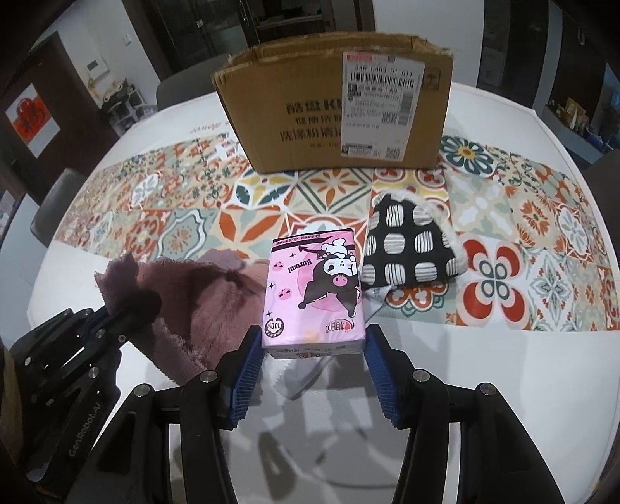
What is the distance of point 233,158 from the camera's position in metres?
0.33

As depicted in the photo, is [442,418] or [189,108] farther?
[189,108]

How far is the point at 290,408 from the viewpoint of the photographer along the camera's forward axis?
167mm

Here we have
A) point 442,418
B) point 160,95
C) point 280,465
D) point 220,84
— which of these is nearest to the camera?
point 442,418

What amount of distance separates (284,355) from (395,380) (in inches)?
2.28

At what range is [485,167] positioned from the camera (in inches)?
9.54

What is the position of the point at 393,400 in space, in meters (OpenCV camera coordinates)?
(0.027, 0.045, 0.068)

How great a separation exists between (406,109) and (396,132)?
3.1 cm

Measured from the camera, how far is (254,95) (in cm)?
18.3

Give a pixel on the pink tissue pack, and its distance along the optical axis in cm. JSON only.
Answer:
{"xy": [314, 295], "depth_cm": 11.2}

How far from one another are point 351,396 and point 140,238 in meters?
0.35

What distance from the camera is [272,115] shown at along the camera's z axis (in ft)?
0.68

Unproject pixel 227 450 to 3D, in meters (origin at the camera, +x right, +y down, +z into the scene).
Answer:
(-0.076, 0.161, 0.154)

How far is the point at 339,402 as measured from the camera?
0.16 m

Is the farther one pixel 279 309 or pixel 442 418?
pixel 279 309

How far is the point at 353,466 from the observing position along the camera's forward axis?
137mm

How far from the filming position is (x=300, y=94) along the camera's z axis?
0.18m

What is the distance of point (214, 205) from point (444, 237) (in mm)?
262
